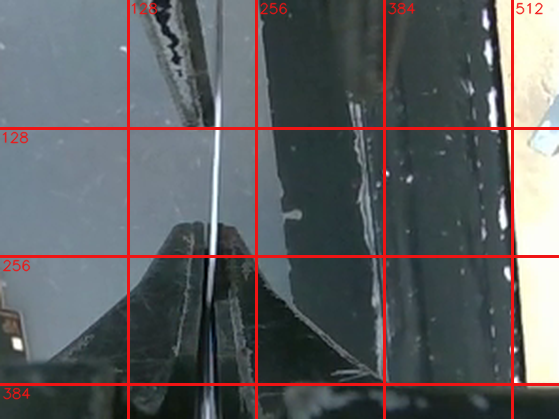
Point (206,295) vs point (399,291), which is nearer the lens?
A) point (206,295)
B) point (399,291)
A)
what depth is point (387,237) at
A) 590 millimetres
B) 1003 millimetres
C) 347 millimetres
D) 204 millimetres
C)
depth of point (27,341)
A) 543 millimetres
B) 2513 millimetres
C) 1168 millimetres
A)
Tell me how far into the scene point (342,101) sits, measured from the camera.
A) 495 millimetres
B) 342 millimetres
B)
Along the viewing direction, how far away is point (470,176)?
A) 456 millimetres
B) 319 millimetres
B)
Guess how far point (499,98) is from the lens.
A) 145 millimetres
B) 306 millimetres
B)
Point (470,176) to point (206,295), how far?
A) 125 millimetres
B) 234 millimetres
B)
